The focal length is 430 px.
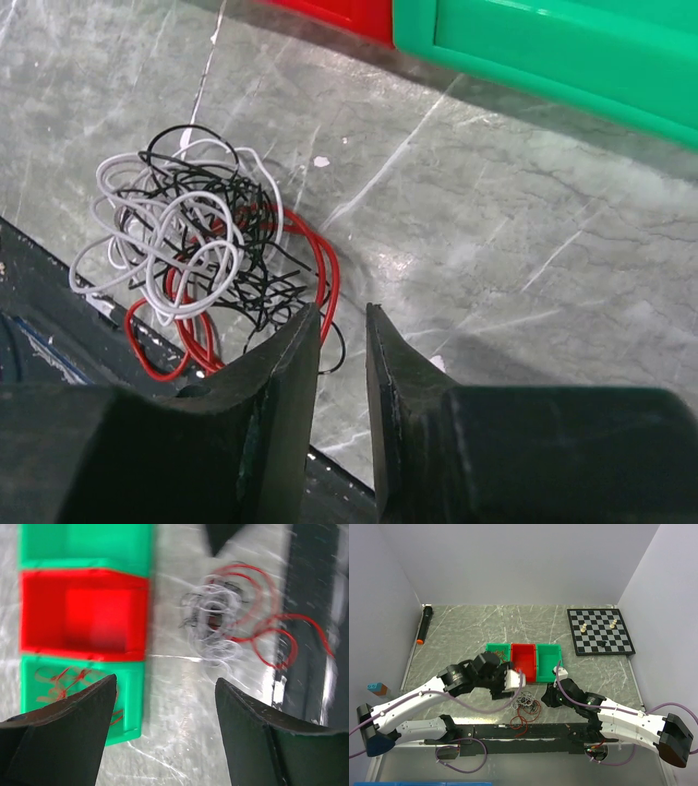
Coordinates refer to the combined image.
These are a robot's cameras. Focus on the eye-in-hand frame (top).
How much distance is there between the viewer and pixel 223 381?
8.1cm

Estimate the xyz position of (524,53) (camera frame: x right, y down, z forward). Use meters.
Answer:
(0.050, -0.061, 0.127)

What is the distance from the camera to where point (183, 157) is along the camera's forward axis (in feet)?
0.782

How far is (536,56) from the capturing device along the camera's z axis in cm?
12.6

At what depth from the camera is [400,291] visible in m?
0.191

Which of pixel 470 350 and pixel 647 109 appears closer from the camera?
pixel 647 109

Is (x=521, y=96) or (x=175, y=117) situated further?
(x=175, y=117)

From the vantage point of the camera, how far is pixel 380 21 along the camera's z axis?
0.146m

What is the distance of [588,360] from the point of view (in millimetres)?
161

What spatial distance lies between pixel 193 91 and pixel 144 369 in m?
0.169

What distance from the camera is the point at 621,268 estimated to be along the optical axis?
0.154 m

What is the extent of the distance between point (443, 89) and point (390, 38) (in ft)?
0.117

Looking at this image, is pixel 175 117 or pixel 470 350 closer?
pixel 470 350

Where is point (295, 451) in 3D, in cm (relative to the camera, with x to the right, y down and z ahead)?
(-1.6, 5.0, 11.1)

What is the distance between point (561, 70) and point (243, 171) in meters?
0.150

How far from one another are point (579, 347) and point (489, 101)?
0.333 feet

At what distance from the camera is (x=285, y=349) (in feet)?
0.335
